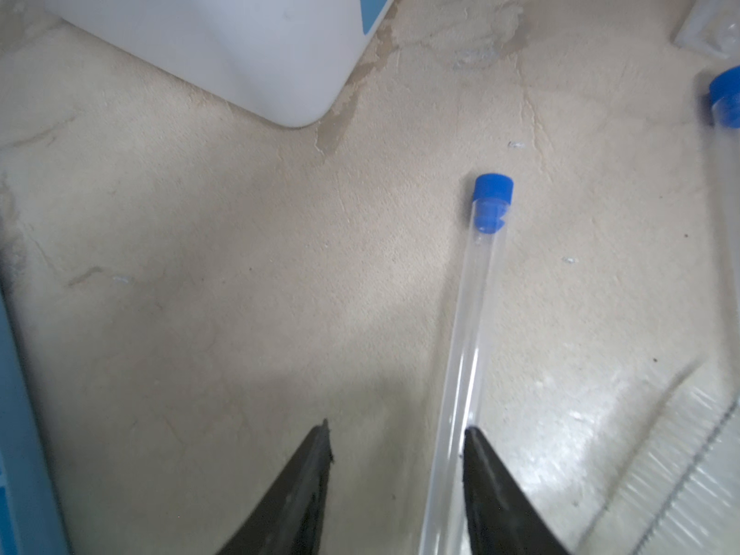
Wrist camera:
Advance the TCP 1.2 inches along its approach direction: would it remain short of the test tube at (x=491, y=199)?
Yes.
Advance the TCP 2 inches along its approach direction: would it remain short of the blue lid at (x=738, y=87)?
Yes.
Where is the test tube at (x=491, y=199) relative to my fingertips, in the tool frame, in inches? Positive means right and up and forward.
1.6, 2.1, 2.5
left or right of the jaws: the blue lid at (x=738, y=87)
right
